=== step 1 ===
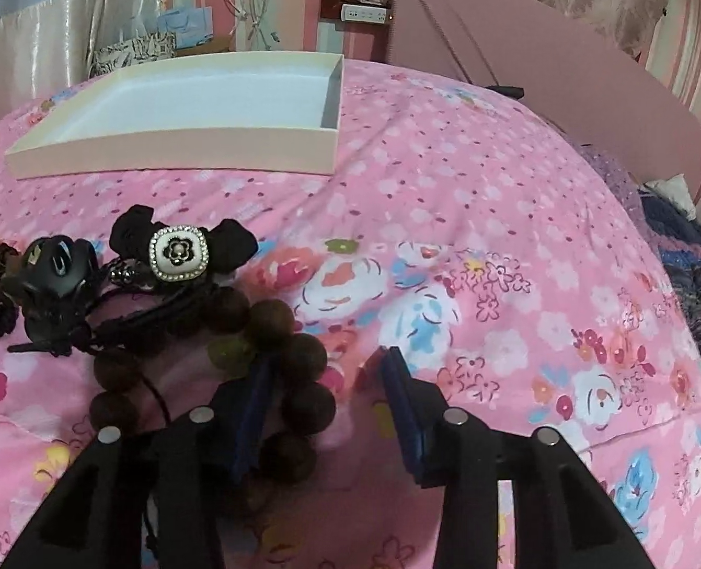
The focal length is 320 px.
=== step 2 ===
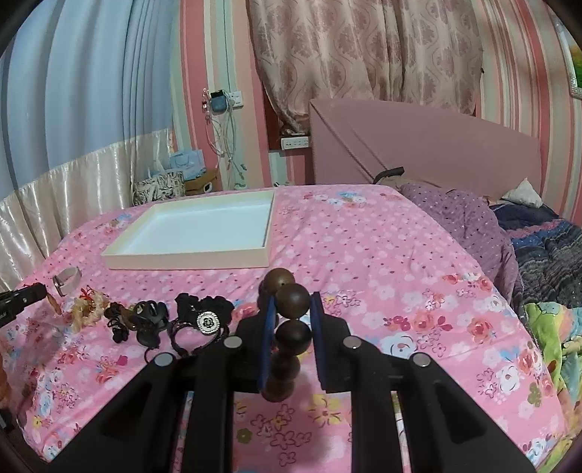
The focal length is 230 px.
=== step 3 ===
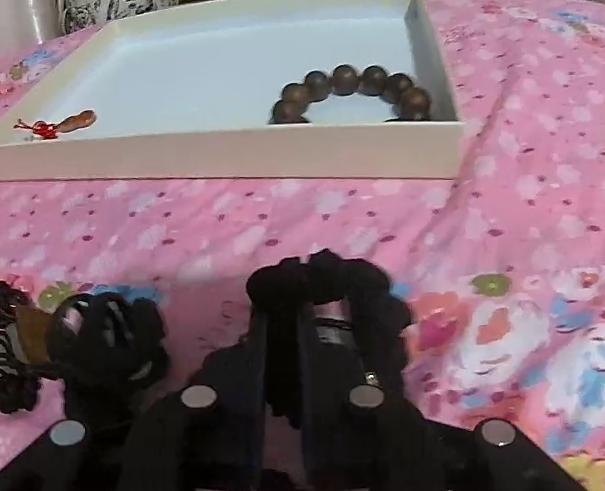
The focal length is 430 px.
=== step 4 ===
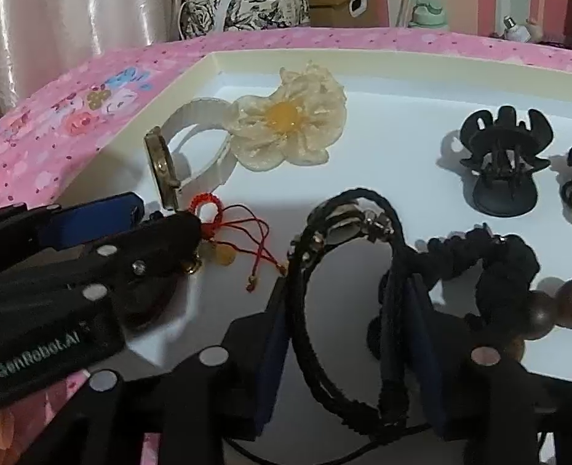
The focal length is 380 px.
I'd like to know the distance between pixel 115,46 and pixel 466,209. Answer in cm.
61.5 centimeters.

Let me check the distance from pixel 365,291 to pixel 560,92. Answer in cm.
17.8 centimeters.

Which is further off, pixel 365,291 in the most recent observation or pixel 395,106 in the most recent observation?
Pixel 395,106 in the most recent observation.

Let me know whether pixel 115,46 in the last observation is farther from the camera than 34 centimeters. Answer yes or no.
Yes.

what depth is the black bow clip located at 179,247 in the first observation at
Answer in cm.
10.6 centimeters.

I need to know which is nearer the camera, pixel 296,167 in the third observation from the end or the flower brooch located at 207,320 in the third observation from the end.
The flower brooch located at 207,320 in the third observation from the end.

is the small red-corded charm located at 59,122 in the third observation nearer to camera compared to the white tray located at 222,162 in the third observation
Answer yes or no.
No.

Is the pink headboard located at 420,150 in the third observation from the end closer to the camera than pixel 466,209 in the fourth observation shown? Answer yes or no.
No.

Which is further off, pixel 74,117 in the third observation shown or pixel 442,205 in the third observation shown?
Pixel 74,117 in the third observation shown.

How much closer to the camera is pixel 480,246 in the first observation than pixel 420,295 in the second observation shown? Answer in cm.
6.7 centimeters.

